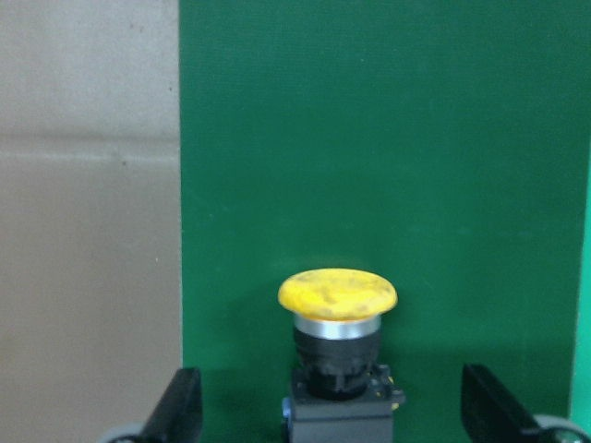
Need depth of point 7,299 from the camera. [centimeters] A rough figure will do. The camera is 23 centimeters from point 7,299.
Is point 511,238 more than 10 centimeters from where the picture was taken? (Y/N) Y
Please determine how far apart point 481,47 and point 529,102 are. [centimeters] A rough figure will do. Straight line: 3 centimeters.
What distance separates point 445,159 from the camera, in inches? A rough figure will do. Looks like 6 inches.
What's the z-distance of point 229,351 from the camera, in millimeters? Around 158 millimeters.
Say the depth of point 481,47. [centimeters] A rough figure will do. About 15 centimeters.
